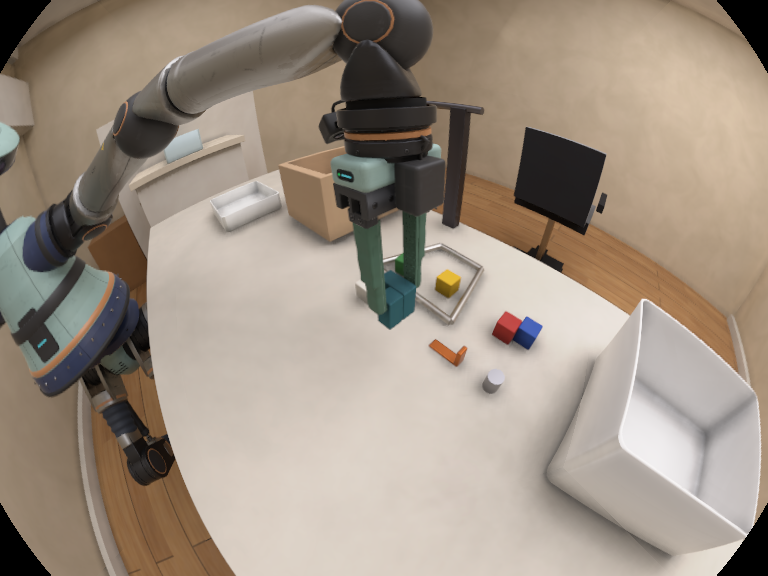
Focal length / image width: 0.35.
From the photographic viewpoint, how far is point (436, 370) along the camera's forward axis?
1.059 feet

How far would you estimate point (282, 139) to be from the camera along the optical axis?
2411 mm

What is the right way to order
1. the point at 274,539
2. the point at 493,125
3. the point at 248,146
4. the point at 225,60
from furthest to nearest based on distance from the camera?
the point at 493,125
the point at 248,146
the point at 274,539
the point at 225,60

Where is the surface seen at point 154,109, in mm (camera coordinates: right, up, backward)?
(-216, 168, -140)

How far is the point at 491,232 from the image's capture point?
6.792ft

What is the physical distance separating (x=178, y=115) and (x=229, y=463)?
376mm

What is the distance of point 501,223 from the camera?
2192 millimetres

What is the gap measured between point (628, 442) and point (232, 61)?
0.570 metres

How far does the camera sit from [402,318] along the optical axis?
289mm

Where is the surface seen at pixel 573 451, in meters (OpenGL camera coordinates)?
(0.185, -0.160, -0.177)

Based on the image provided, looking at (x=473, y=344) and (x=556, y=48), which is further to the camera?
(x=556, y=48)

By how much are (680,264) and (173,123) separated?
3629mm

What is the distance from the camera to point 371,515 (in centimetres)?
19.5

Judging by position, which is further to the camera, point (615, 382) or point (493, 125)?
point (493, 125)

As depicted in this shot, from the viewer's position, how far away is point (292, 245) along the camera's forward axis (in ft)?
1.806

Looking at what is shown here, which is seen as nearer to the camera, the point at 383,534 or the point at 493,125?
the point at 383,534

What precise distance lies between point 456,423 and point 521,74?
331.0cm

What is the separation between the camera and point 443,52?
2.378 m

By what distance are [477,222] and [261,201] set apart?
1.969 metres

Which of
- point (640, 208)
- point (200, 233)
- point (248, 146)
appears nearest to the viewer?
point (200, 233)

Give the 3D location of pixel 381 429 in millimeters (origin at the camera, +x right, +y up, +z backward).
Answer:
(-3, -158, -268)

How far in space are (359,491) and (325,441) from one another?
69 mm

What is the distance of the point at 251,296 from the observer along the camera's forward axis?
0.434 m
